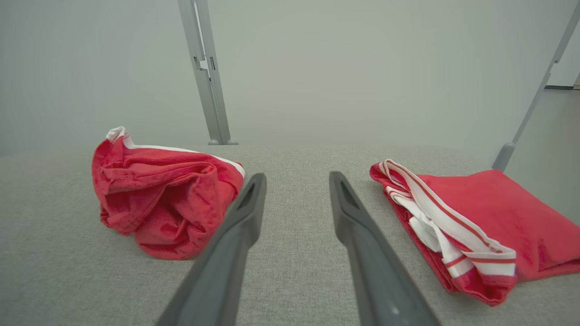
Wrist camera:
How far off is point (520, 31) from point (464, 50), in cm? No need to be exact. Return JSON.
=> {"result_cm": 15}
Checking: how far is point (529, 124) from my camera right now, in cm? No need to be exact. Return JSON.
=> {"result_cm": 67}
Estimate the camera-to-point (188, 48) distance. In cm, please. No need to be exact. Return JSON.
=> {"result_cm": 64}
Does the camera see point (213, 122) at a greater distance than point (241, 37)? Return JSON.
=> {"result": true}
